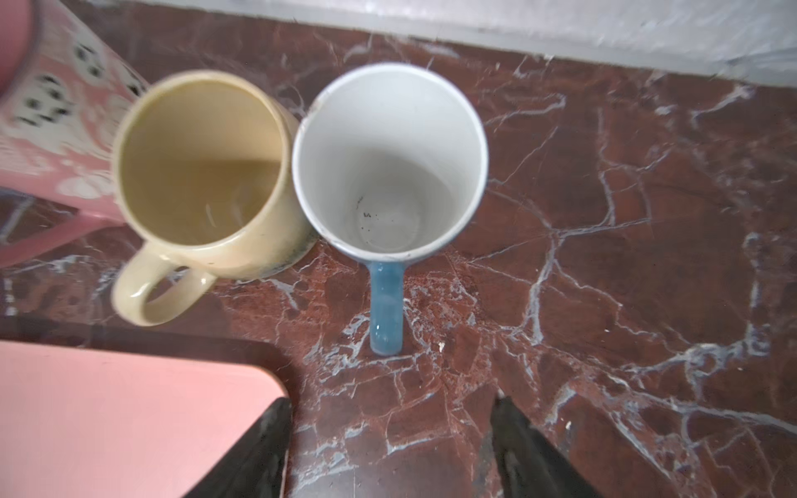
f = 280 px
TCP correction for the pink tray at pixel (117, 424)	7 inches to the left, 4 inches down
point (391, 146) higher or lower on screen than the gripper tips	higher
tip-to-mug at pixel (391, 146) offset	0 inches to the right, 3 inches up, 4 inches forward
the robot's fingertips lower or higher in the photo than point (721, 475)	higher
